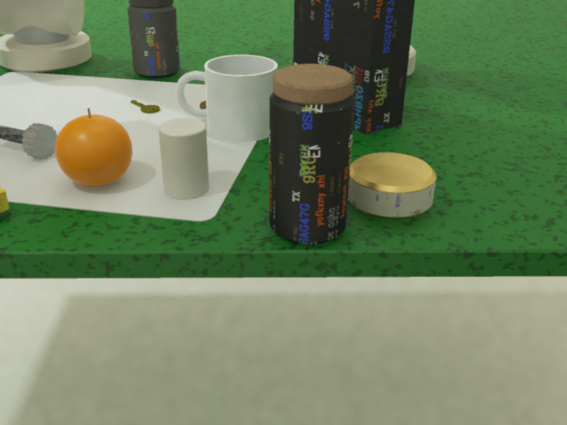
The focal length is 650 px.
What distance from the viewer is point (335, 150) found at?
0.53m

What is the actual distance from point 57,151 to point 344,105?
29.7cm

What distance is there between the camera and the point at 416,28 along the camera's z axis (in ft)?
4.20

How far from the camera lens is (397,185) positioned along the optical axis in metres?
0.60

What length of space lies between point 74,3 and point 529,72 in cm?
72.0

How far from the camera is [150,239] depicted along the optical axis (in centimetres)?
58.3

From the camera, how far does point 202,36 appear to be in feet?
3.96

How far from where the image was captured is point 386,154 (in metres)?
0.67

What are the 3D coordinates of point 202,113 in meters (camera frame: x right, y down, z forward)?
(-0.099, -0.121, 0.799)

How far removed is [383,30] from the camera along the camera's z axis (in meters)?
0.75

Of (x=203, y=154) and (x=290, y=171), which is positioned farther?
(x=203, y=154)

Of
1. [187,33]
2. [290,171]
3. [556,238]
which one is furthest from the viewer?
[187,33]

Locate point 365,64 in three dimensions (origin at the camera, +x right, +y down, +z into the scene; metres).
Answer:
(0.096, -0.173, 0.766)

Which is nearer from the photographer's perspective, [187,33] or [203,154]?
[203,154]

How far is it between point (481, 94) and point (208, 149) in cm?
42.5

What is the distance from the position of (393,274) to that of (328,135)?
14.5 cm

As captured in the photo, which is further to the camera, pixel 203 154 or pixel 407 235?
pixel 203 154

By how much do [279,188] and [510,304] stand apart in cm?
150.6

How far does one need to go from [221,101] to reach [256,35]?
507 mm

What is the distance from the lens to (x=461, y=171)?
2.340 ft

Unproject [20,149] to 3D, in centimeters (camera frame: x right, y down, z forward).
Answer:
(-30.1, -7.2, 74.8)

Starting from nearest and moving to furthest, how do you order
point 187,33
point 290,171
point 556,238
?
point 290,171
point 556,238
point 187,33

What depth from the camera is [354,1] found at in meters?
0.75
